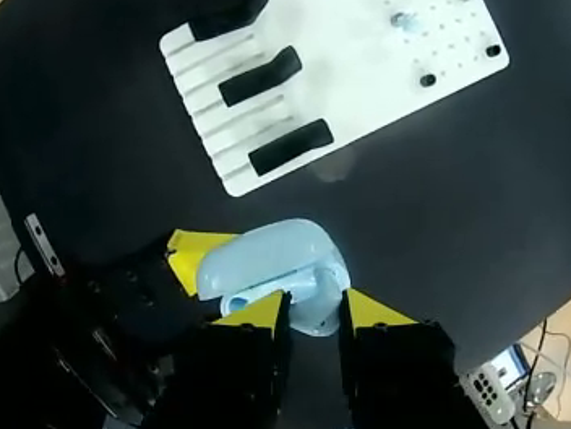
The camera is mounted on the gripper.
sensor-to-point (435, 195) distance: 29.9 centimetres
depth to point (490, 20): 24.6 centimetres
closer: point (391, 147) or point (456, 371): Point (391, 147)
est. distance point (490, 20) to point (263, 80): 22.7 centimetres
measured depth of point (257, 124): 27.8 centimetres
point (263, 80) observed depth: 25.1 centimetres
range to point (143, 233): 30.9 centimetres
